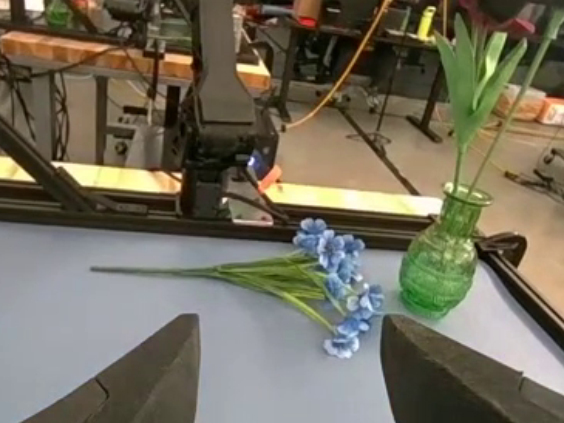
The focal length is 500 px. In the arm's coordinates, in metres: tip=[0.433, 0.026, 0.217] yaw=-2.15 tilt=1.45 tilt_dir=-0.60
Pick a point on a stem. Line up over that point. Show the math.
Stem: pixel (558, 14)
Going straight down, the gripper lands: below the picture
Gap right in the picture ≈ 0.181 m
Gap up in the picture ≈ 0.279 m
Picture right, in the arm's axes = (cos(yaw), sin(yaw)) = (cos(-2.15), sin(-2.15)) = (-0.547, -0.837)
Picture up, in the arm's axes = (-sin(yaw), cos(yaw)) = (0.837, -0.547)
Move = gap right × picture right + gap up × picture up = 0.181 × (-0.547, -0.837) + 0.279 × (0.837, -0.547) = (0.135, -0.304) m
New position = tip + move = (0.433, 0.026) + (0.135, -0.304) = (0.568, -0.278) m
Length of the move = √(0.135² + (-0.304)²) = 0.333 m
Lined up before the move (within 0.02 m)? 0.333 ≥ 0.02, so no
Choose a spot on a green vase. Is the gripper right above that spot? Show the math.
Green vase: pixel (438, 267)
Going straight down, the gripper lands: below the picture
Gap right in the picture ≈ 0.193 m
Gap up in the picture ≈ 0.343 m
Picture right, in the arm's axes = (cos(yaw), sin(yaw)) = (cos(-2.15), sin(-2.15)) = (-0.547, -0.837)
Picture up, in the arm's axes = (-sin(yaw), cos(yaw)) = (0.837, -0.547)
Move = gap right × picture right + gap up × picture up = 0.193 × (-0.547, -0.837) + 0.343 × (0.837, -0.547) = (0.182, -0.349) m
New position = tip + move = (0.433, 0.026) + (0.182, -0.349) = (0.615, -0.323) m
Length of the move = √(0.182² + (-0.349)²) = 0.394 m
Lined up (within 0.02 m)? 0.394 ≥ 0.02, so no
